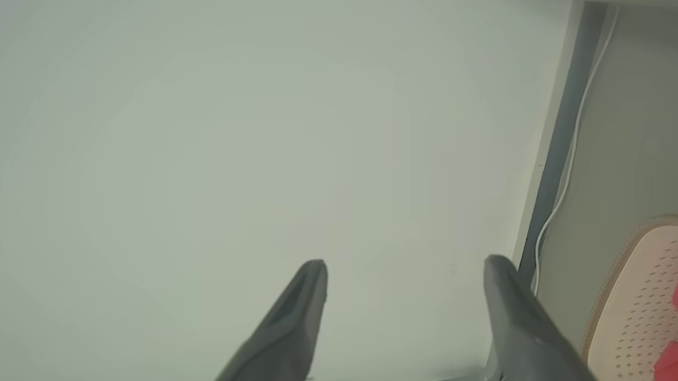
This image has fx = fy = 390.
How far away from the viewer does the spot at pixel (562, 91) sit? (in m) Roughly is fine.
0.69 m
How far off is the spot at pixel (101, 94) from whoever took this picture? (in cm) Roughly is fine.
67 cm
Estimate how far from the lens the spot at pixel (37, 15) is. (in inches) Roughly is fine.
24 in
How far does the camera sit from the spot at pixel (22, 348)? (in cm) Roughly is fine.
84 cm
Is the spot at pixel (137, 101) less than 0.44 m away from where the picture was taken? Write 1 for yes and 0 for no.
0
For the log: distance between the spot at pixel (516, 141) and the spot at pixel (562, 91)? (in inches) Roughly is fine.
5 in
